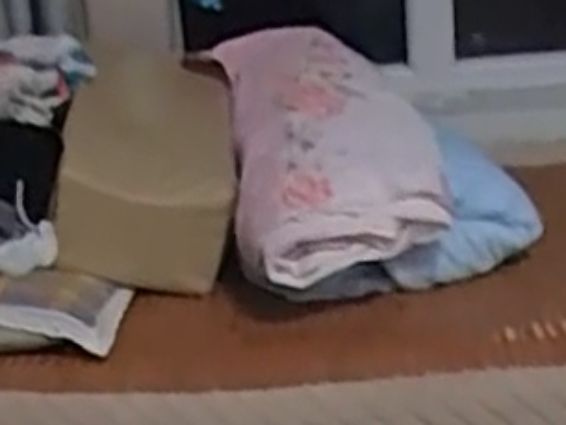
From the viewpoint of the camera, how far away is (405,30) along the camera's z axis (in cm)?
229.5

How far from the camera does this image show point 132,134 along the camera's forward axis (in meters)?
1.55

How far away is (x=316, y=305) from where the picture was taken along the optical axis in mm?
1444

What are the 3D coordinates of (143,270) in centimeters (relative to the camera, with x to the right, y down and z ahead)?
(-16.3, 6.7, 147.3)

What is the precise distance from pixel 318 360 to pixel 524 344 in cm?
22.6

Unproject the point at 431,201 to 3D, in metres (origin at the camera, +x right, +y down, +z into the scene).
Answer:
(0.161, -0.012, 1.352)

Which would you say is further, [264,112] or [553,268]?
[264,112]

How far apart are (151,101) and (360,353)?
0.50 meters

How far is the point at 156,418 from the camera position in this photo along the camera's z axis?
133.0 cm

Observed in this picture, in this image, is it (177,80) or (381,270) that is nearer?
(381,270)

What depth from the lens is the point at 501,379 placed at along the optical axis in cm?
130.0

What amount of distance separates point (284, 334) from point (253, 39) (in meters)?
0.52

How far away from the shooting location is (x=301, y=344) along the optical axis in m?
1.42

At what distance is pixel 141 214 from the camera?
145.6 cm

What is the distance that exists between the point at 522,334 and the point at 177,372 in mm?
389

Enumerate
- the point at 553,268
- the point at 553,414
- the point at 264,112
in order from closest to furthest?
the point at 553,414
the point at 553,268
the point at 264,112

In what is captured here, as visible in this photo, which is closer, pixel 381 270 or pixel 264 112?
pixel 381 270

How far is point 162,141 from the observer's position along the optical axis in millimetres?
1561

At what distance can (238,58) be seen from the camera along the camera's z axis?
5.688ft

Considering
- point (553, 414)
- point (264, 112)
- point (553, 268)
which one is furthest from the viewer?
point (264, 112)

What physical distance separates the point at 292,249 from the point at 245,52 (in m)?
0.48

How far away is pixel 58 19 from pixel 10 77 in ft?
1.01

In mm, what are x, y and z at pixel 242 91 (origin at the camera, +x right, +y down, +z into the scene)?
(-55, -163, 1689)
